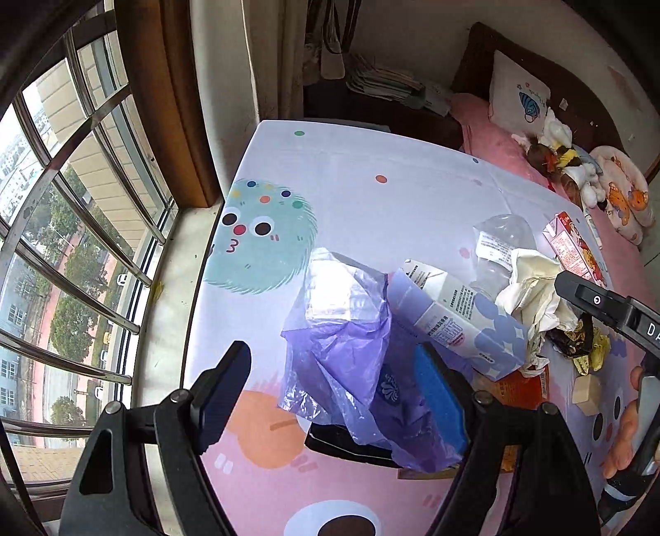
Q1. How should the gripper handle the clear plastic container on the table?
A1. It should be grasped gently by its sides, as thin plastic may deform under pressure.

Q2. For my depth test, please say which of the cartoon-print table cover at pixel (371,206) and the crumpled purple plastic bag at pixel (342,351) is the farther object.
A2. Of the cartoon-print table cover at pixel (371,206) and the crumpled purple plastic bag at pixel (342,351), the more distant from the viewpoint is the cartoon-print table cover.

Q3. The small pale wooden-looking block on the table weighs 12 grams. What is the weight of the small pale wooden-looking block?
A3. The block weighs 12 grams.

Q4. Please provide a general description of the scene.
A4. A table with a cartoon-print cover holds a cluster of packaging and crumpled items, with black gripper jaws in the foreground. A barred window overlooking trees and buildings is on the left. A bed with pink bedding and soft toys is in the background on the right.

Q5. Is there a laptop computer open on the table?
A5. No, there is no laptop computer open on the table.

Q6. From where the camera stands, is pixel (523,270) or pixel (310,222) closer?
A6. Looking at pixel (523,270) and pixel (310,222), what sits nearer the lens is pixel (523,270).

